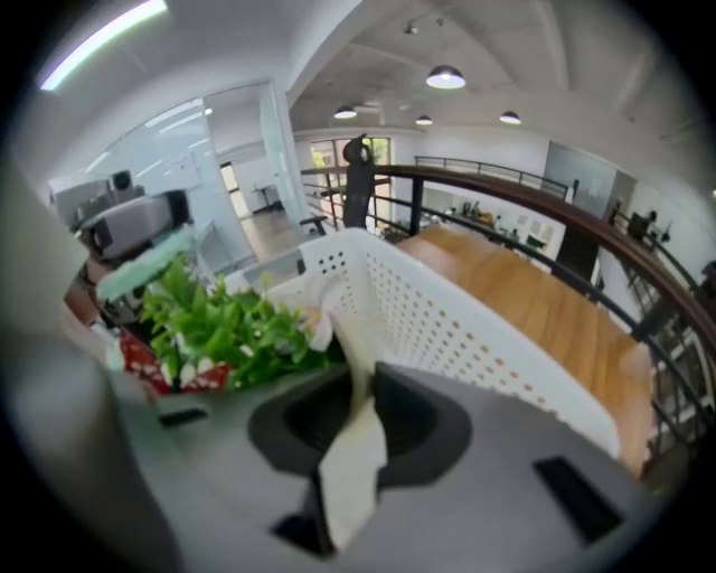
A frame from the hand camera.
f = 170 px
between the point at <516, 276> and the point at <444, 347> which is further from camera
Answer:
The point at <516, 276> is further away.
between the point at <308, 137> and the point at <439, 294> which is further from camera
Answer:
The point at <308, 137> is further away.
between the point at <278, 264> and the point at <478, 143> which is further from camera
Answer:
The point at <478, 143> is further away.
Depth reading at the point at <341, 130>?
Answer:
165.5 in from the camera.
If I drew a straight line from the point at <278, 264> to the point at <308, 137>, how long would it be?
Answer:
It comes to 237.7 in.
